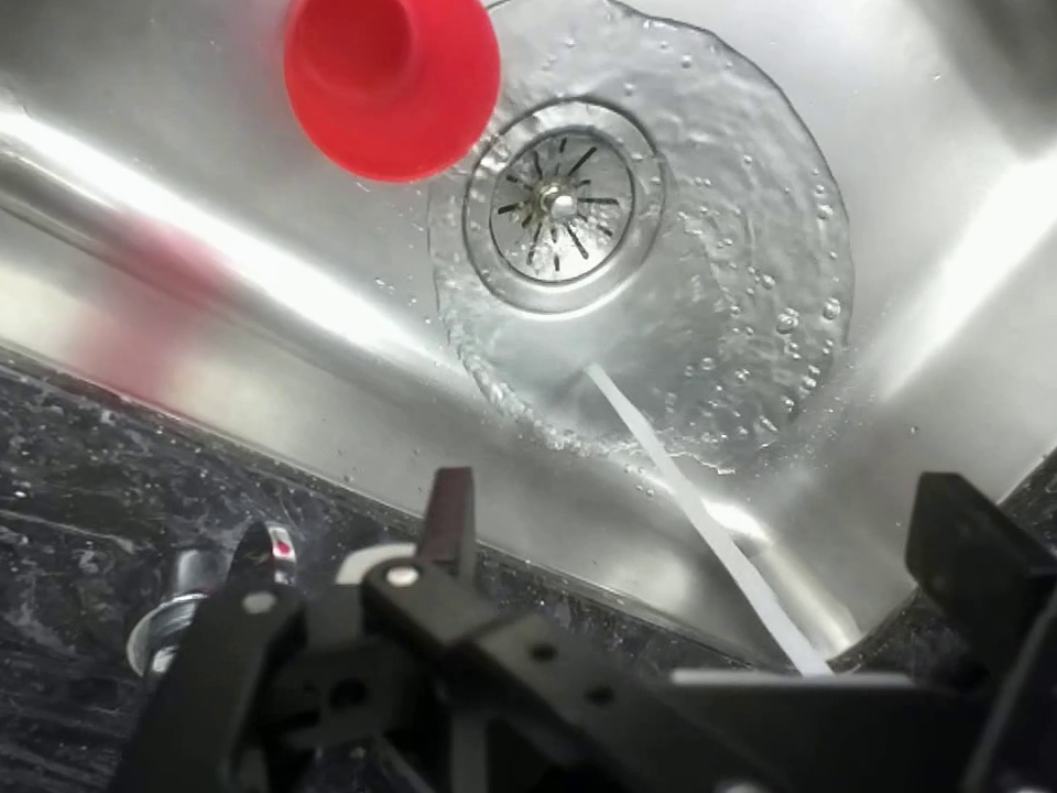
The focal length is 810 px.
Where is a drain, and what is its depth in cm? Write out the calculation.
Position in the image: (563, 216)
Opposite edges: (486, 283), (639, 131)
Apparent size = √((639 - 486)² + (283 - 131)²) = 216 px
Actual size ≈ 11.0 cm
Depth = focal length × actual size / apparent size = 810 × 11.0 / 216 = 41.2 cm
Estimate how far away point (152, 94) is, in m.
0.33
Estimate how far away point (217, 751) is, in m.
0.08
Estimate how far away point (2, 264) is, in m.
0.28
